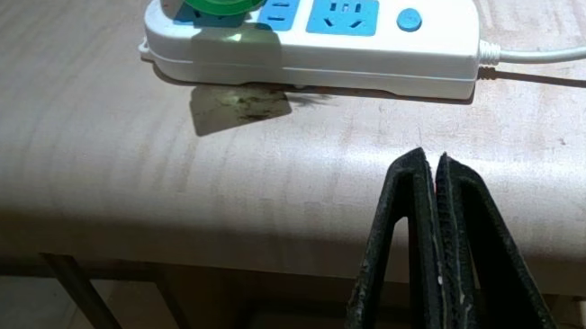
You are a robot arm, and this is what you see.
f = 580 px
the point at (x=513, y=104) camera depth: 29.4 centimeters
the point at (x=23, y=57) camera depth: 35.6 centimeters
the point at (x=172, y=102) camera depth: 32.1 centimeters
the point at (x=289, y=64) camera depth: 30.5 centimeters
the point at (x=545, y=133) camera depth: 27.9 centimeters
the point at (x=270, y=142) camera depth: 29.6 centimeters
